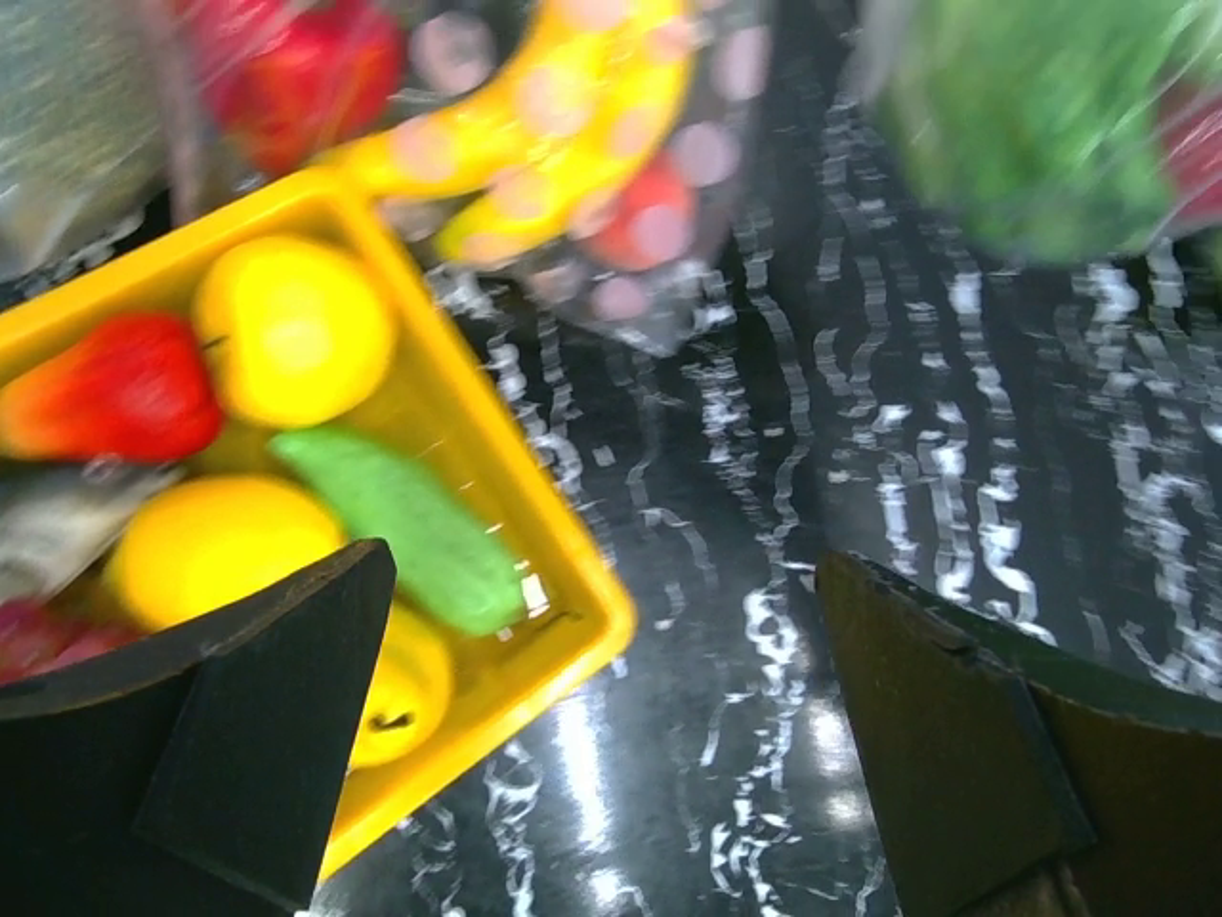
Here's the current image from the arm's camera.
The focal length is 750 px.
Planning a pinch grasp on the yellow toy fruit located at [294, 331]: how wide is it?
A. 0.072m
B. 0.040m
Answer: A.
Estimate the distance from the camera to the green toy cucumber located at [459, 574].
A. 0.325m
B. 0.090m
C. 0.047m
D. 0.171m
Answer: A.
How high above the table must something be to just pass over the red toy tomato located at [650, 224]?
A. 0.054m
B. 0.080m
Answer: B.
